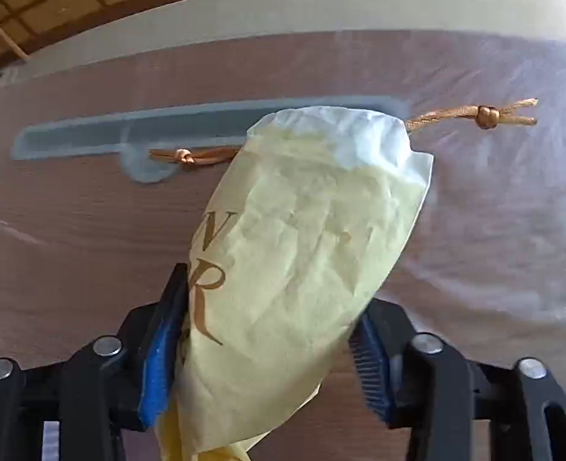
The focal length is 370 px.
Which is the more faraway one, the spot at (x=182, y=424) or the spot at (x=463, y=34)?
The spot at (x=463, y=34).
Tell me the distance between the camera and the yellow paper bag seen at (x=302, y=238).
0.098 meters.
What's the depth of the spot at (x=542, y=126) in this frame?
0.161 meters.
